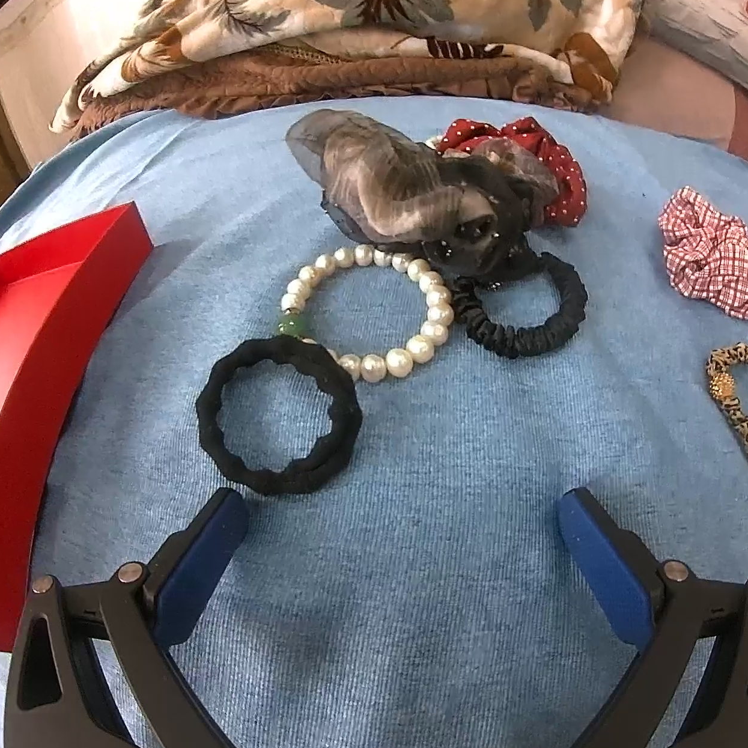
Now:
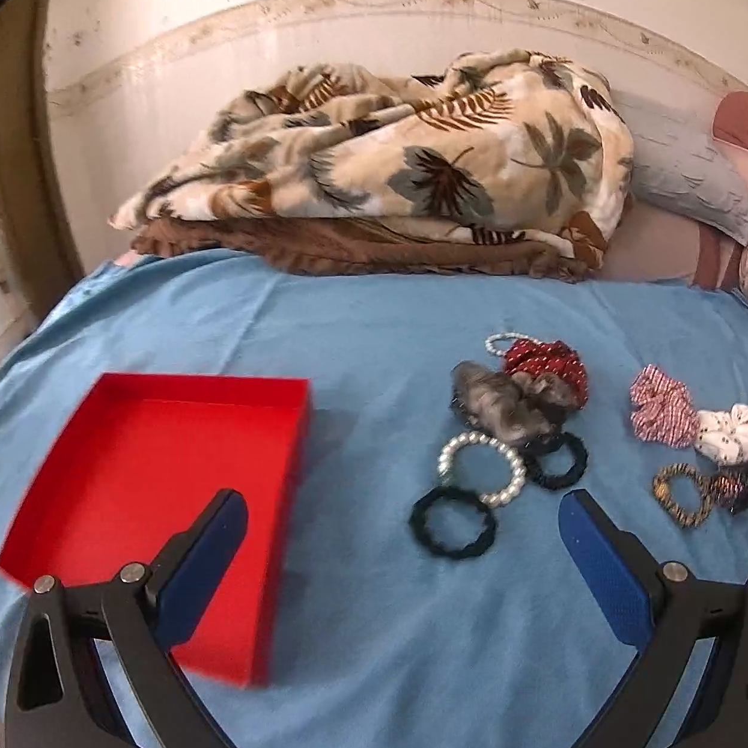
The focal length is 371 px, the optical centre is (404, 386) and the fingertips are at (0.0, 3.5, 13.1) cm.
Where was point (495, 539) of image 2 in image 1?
[357, 455]
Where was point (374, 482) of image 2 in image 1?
[179, 341]
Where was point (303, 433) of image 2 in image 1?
[122, 276]
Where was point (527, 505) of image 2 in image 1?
[449, 384]
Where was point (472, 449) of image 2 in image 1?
[357, 276]
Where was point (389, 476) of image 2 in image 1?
[203, 329]
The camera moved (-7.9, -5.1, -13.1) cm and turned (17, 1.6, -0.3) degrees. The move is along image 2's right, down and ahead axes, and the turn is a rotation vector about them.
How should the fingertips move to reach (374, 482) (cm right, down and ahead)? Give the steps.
Same point in image 1: (179, 341)
Lens distortion: too large to triangulate
Depth ~ 26.6 cm
Right of the camera = (x - centre x) * depth / focal length = (374 - 404) * 26.6 / 371 = -2.2 cm
Down from the camera = (y - centre y) * depth / focal length = (482 - 386) * 26.6 / 371 = 6.9 cm
From the fingertips = (right, down, depth) - fingertips = (-2.2, 6.9, 26.6) - (0.0, 3.5, 13.1) = (-2.2, 3.4, 13.5) cm
Between the fingers? no
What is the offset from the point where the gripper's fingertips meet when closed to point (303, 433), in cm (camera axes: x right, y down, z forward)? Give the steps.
Same point in image 1: (122, 276)
Lens distortion: too large to triangulate
Depth ~ 28.2 cm
Right of the camera ~ -7.9 cm
Down from the camera ~ 3.6 cm
From the fingertips = (right, down, depth) - fingertips = (-7.9, 3.6, 28.2) - (0.0, 3.5, 13.1) = (-7.9, 0.1, 15.1) cm
Between the fingers? no
